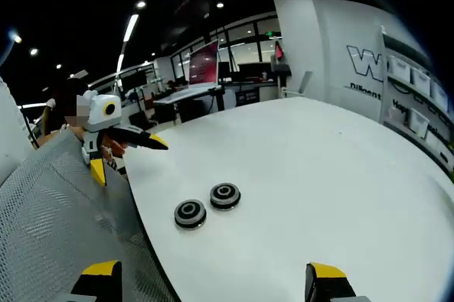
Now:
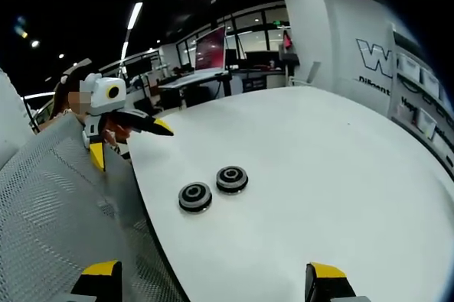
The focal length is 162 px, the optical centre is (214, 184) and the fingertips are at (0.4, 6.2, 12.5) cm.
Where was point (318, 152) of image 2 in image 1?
[310, 164]
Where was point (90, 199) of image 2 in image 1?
[89, 214]
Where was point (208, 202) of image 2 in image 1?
[203, 219]
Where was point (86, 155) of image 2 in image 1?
[85, 171]
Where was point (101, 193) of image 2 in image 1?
[99, 208]
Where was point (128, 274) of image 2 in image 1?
[128, 286]
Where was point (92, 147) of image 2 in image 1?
[92, 163]
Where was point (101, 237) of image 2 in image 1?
[99, 251]
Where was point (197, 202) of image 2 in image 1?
[192, 219]
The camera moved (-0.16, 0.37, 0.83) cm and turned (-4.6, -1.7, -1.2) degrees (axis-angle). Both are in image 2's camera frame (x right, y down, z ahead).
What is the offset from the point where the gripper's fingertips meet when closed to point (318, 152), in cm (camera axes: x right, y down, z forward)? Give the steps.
Same point in image 1: (310, 164)
Lens distortion: too large to triangulate
Estimated depth ≈ 25.4 cm
Right of the camera ≈ 19.4 cm
Down from the camera ≈ -5.9 cm
From the fingertips = (right, down, depth) - fingertips = (19.4, -5.9, 25.4) - (0.4, 6.2, 12.5) = (19.0, -12.1, 12.9) cm
Between the fingers? no
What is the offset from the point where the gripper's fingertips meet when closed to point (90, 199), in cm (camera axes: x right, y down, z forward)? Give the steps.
Same point in image 1: (89, 214)
Lens distortion: too large to triangulate
Estimated depth ≈ 17.0 cm
Right of the camera ≈ -16.5 cm
Down from the camera ≈ 2.0 cm
From the fingertips = (right, down, depth) - fingertips = (-16.5, 2.0, 17.0) - (0.4, 6.2, 12.5) = (-16.9, -4.2, 4.5) cm
Between the fingers? no
